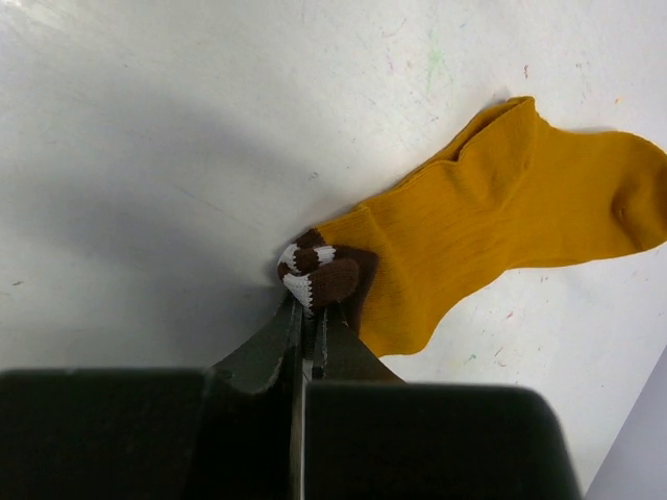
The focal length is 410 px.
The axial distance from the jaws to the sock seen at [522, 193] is 7.7 cm.
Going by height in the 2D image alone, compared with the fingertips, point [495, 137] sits higher.
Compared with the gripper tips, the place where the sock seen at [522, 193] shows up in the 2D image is higher.
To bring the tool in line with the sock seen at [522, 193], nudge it right.
